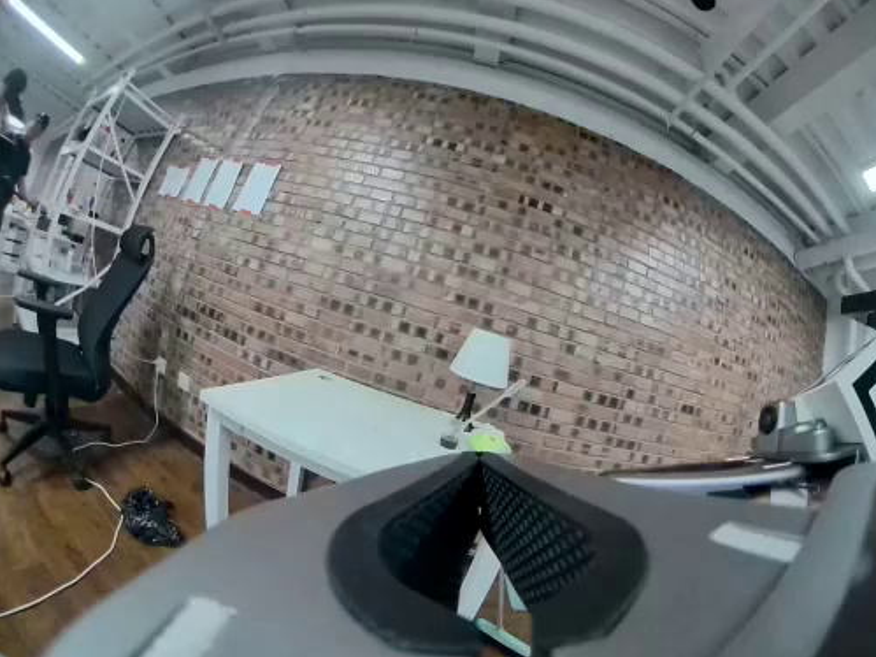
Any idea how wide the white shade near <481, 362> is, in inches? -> It's about 6.8 in across.
